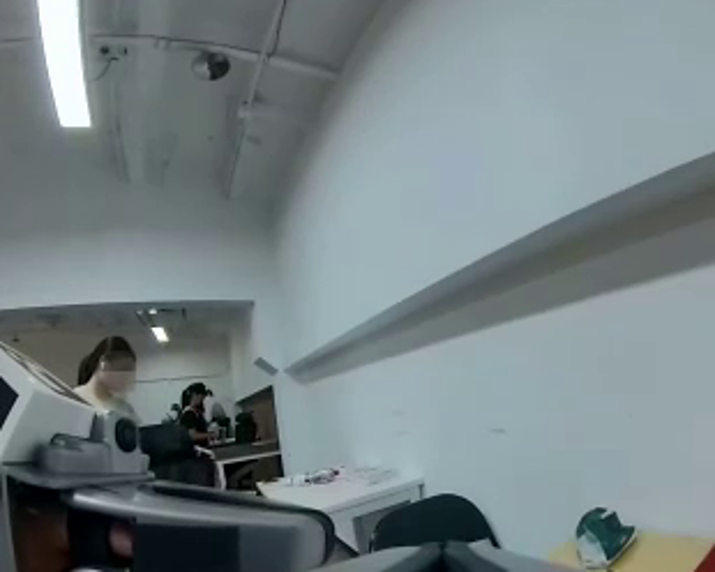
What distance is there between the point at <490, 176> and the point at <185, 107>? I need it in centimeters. 242 cm
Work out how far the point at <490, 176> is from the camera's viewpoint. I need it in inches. 36 in
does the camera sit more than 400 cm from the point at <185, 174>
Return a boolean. false
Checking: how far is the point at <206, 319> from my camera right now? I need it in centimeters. 564 cm
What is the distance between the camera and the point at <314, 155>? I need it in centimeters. 238 cm
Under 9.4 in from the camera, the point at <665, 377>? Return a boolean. false
